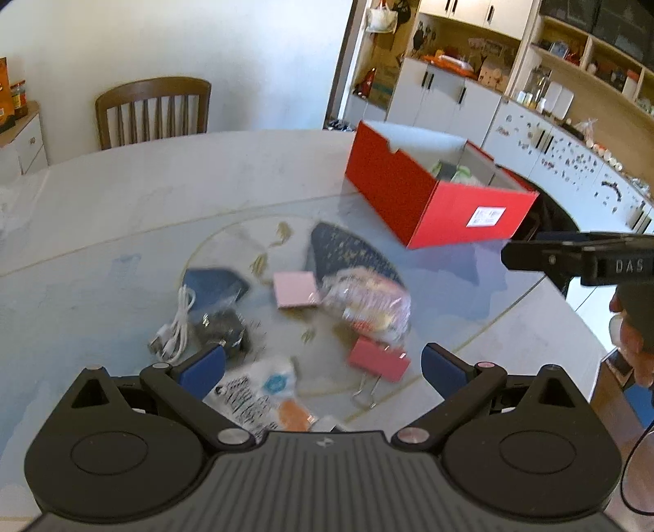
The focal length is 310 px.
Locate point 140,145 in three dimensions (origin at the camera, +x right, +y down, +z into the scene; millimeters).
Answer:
(-362, -253, 489)

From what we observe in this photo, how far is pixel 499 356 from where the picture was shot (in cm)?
30.4

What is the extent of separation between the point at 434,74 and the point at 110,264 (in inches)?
100.47

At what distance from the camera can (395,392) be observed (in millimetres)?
252

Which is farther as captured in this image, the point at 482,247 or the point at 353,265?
the point at 482,247

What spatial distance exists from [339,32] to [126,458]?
1524 mm

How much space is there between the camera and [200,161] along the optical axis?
0.47 metres

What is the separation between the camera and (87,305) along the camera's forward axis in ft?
0.79

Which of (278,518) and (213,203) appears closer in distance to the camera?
(278,518)

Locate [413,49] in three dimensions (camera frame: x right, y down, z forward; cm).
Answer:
(78.8, -194.8, 206.0)

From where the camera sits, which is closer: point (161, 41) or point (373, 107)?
point (161, 41)

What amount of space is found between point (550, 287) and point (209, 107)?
1290 millimetres

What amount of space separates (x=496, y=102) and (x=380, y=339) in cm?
215.9

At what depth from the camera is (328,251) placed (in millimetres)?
372

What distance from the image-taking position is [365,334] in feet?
0.88

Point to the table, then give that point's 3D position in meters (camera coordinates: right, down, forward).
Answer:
(123,197), at (-0.294, -0.111, 0.369)

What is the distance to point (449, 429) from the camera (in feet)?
0.20

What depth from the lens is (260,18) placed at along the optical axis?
2.873ft
